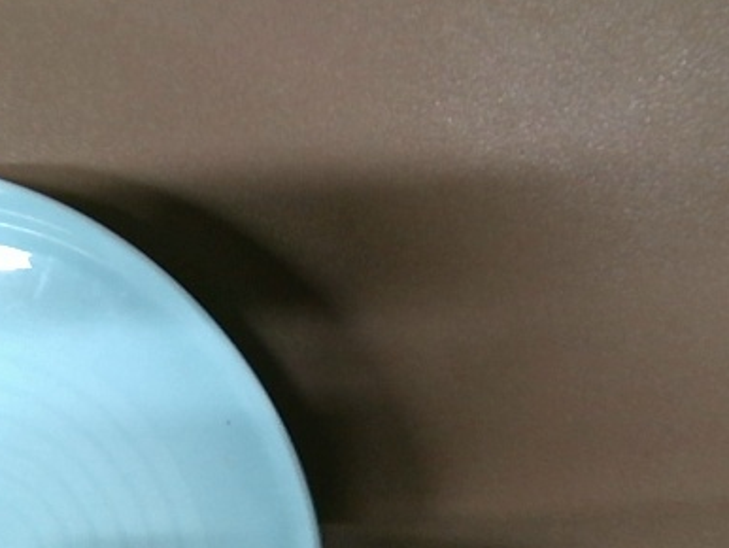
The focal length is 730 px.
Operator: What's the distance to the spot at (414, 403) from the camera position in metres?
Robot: 0.157 m
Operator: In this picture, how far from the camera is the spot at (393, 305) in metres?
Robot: 0.154 m
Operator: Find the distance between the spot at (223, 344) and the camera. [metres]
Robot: 0.146 m
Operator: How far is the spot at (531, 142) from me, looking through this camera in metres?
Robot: 0.146 m
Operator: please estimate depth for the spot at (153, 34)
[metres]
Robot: 0.152 m
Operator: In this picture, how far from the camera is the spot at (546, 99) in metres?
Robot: 0.144 m
